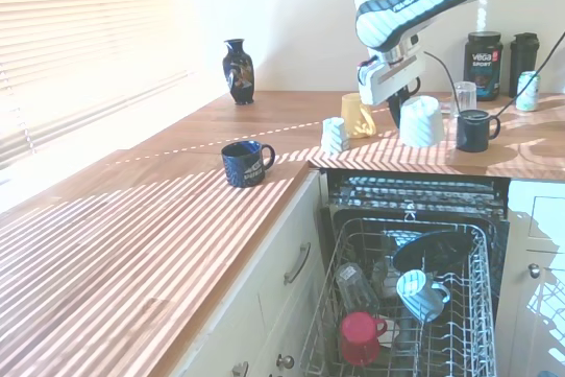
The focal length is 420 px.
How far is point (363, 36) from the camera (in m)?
0.773
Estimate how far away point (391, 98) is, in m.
0.963
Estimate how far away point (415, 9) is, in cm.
68.9
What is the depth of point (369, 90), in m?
0.892
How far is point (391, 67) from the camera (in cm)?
92.9
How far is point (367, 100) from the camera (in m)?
0.907
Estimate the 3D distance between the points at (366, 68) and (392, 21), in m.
0.180
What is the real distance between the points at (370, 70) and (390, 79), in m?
0.067
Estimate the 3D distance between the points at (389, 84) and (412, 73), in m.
0.082
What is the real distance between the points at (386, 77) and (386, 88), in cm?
2.3
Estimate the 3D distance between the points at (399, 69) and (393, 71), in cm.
1.9
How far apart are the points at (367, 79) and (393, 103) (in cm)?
11.8
